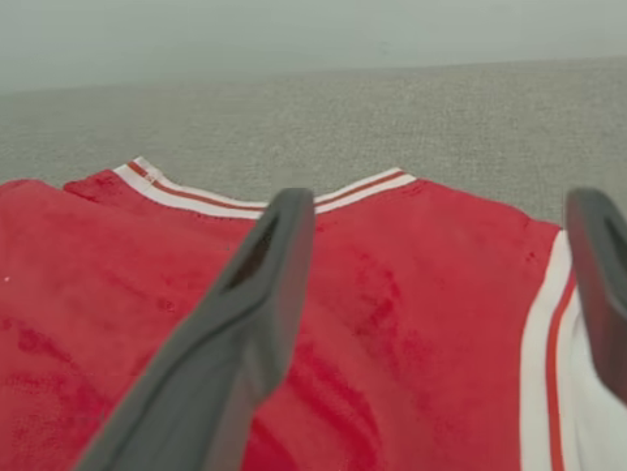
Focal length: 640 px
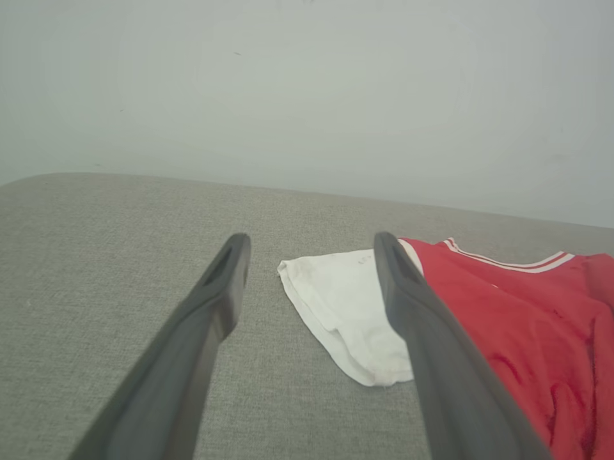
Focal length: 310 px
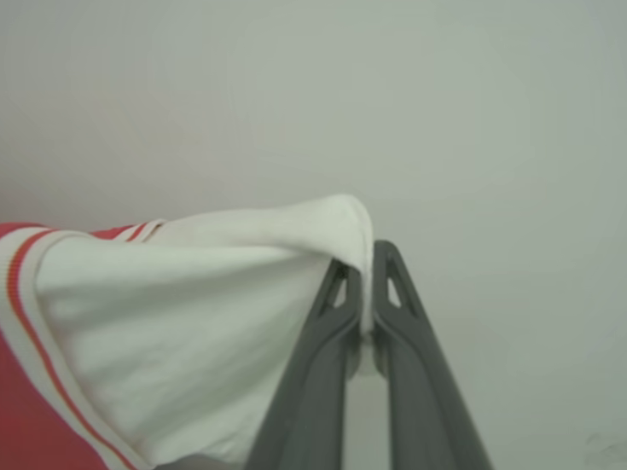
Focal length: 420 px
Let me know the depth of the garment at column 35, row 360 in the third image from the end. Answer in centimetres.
25.8 centimeters
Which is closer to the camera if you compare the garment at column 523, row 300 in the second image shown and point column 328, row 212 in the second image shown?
the garment at column 523, row 300 in the second image shown
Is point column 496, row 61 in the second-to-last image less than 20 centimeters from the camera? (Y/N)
N
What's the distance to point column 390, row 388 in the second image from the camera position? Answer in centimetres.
20.6 centimeters
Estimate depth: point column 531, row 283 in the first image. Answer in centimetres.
22.9 centimeters
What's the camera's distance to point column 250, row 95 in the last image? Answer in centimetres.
25.3 centimeters
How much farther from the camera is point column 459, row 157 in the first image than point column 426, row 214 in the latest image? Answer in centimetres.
4.3 centimeters
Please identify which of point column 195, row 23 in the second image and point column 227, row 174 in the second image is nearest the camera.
point column 195, row 23 in the second image
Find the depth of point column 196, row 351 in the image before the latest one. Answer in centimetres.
6.6 centimeters
